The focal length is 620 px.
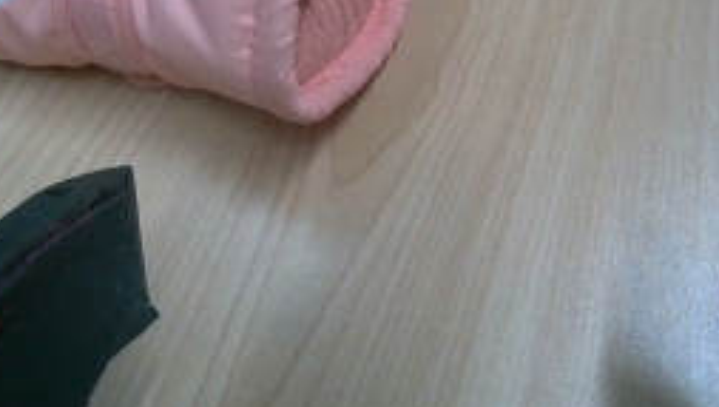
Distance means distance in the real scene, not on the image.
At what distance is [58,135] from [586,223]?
12.7 centimetres

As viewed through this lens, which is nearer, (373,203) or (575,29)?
(373,203)

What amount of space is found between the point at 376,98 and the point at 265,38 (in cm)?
3.9

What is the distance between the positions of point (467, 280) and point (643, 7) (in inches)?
3.65

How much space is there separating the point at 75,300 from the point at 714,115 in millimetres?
134

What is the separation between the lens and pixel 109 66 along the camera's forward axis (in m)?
0.150

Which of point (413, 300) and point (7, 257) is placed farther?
point (413, 300)

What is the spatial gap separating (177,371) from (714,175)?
11.7 cm

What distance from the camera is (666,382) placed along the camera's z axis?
108mm

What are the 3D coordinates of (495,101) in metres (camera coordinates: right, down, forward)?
(0.033, -0.024, 0.146)

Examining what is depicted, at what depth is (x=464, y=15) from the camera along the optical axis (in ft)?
0.534

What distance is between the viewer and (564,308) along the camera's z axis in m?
0.117

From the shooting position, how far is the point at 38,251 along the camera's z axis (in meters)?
0.069

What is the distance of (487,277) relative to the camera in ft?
0.400

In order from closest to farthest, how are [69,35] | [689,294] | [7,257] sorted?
[7,257]
[689,294]
[69,35]

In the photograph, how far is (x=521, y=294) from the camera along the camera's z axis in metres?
0.119

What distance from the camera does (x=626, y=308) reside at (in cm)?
11.6

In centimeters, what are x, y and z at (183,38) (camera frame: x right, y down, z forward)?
(-3.6, -3.4, 12.7)

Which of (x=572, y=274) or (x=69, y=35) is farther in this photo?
(x=69, y=35)

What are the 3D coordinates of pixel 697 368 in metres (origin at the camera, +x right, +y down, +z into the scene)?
(0.060, 0.029, 0.108)

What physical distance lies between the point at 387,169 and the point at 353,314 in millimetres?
35

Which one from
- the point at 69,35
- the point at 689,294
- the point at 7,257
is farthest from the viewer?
the point at 69,35

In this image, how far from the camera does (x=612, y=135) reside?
0.450 feet
